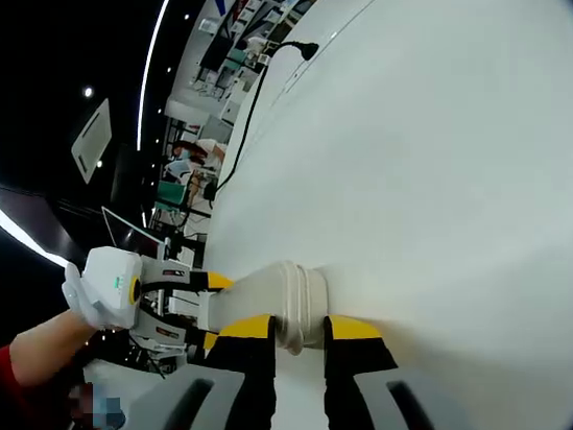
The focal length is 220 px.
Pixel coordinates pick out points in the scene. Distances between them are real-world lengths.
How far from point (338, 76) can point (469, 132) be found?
7.14 inches

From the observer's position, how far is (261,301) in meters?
0.14

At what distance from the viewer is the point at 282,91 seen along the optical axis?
40.1 centimetres

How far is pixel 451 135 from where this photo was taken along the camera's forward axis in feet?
0.29

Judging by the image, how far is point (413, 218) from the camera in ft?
0.33

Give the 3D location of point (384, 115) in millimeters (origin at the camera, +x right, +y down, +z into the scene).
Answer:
(70, -73, 137)

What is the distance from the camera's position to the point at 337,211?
6.20 inches

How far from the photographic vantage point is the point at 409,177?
109 millimetres

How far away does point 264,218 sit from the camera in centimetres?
27.8

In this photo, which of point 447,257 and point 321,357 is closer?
point 447,257

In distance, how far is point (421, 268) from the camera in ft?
0.29

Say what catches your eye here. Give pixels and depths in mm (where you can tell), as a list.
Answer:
- black cable (254,102)
- tabletop (451,162): 86 mm
- red sleeve (10,380)
- case (284,299): 123 mm

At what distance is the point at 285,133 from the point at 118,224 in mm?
639

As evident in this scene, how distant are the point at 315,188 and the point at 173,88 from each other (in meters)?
7.28

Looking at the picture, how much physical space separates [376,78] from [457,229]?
0.15 m

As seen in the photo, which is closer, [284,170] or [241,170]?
[284,170]

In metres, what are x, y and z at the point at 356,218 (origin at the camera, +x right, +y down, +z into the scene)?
(0.045, 0.002, 0.139)

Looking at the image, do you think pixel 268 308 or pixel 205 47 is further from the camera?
pixel 205 47
